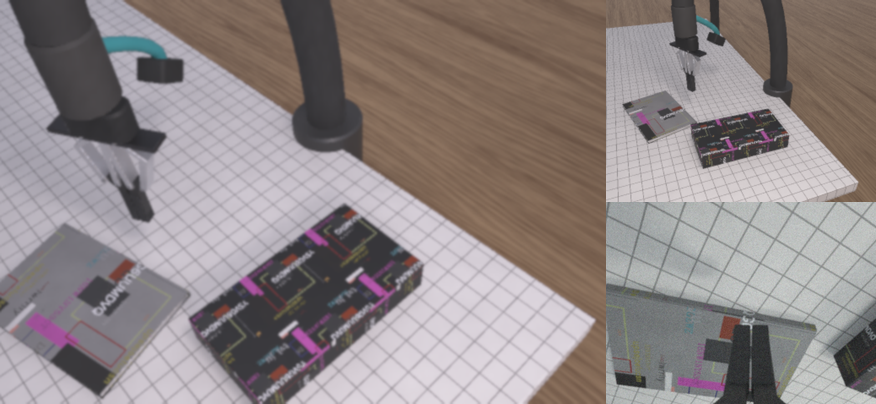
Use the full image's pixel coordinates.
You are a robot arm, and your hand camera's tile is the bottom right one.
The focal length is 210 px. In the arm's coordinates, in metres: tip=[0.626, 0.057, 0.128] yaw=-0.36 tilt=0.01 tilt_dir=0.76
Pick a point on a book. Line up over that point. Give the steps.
Book: at (690, 341)
Where the gripper would land: (751, 285)
Error right in the picture ≈ -0.057 m
Error up in the picture ≈ -0.058 m
Picture right, in the arm's axes = (cos(yaw), sin(yaw)) = (cos(-0.36), sin(-0.36)) = (0.936, -0.352)
Picture up, in the arm's axes = (-sin(yaw), cos(yaw)) = (0.352, 0.936)
Move = error right × picture right + error up × picture up = -0.057 × (0.936, -0.352) + (-0.058) × (0.352, 0.936) = (-0.074, -0.034) m
Target = tip + move = (0.626, 0.057) + (-0.074, -0.034) = (0.552, 0.023) m
Length of the move = √((-0.074)² + (-0.034)²) = 0.081 m
Lined up to begin with (within 0.02 m)? 0.081 ≥ 0.02, so no
